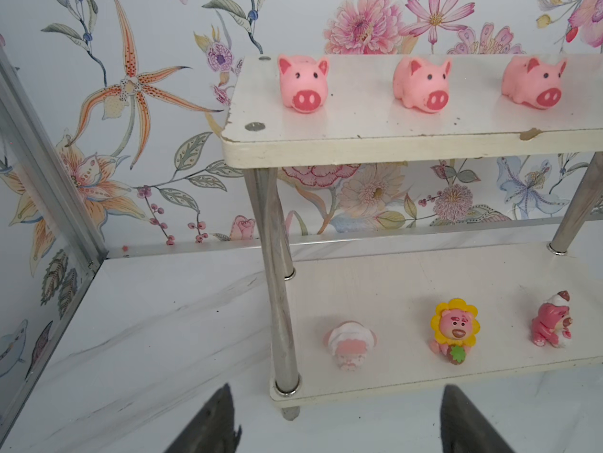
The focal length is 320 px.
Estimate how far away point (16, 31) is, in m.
0.420
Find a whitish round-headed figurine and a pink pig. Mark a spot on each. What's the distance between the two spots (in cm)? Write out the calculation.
Whitish round-headed figurine: pixel (351, 340), depth ≈ 34.8 cm
Pink pig: pixel (303, 75), depth ≈ 19.9 cm
Difference across the image ≈ 20.7 cm
Depth difference = 34.8 − 19.9 = 14.9 cm
Straight-line distance = √(difference across the image² + depth difference²) = √(20.7² + 14.9²) = 25.5 cm
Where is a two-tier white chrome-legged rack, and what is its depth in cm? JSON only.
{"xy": [386, 290], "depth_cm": 47.0}
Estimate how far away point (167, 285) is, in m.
0.545
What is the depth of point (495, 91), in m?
0.257
